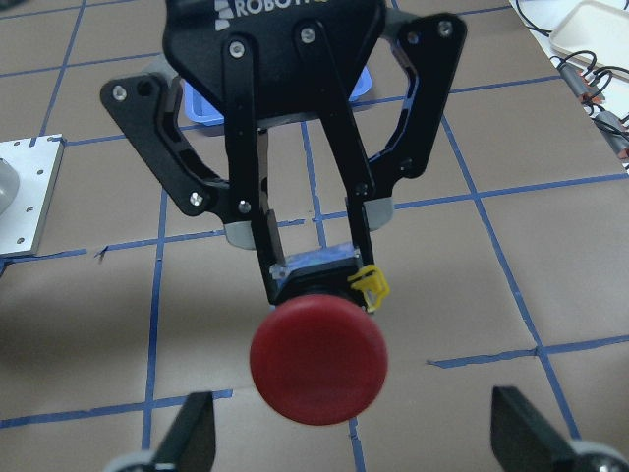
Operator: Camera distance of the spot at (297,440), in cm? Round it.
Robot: Roughly 51 cm
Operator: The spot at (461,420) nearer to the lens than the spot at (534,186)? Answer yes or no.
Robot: Yes
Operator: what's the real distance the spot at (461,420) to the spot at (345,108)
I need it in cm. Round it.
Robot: Roughly 45 cm
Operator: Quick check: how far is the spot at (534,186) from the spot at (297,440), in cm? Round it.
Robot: Roughly 51 cm
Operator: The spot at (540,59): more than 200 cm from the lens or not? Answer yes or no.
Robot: No
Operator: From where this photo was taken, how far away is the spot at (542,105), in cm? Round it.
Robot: Roughly 81 cm
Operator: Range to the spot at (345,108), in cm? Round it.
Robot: Roughly 19 cm
